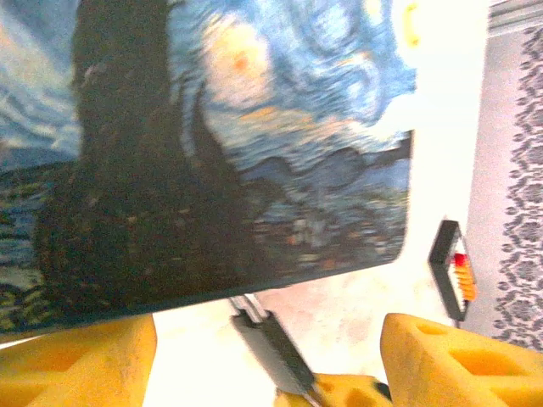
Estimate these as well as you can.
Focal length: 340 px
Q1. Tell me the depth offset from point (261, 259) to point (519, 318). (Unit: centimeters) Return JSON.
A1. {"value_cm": 40.7}

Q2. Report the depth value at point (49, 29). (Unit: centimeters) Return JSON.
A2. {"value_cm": 5.8}

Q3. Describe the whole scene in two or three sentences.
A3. A flat item printed with a swirling, starry night painting in blue and yellow fills much of the view, above a pale surface. Orange-yellow gripper fingers show along the bottom edge, near a dark object with a metal tip. On the right are a small black-framed object with red and orange parts and a strip of black-and-white patterned material.

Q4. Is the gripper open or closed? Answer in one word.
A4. Open

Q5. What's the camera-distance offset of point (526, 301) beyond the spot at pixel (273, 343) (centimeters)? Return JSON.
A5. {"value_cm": 38.7}

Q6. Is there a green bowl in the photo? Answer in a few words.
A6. No, there isn't one.

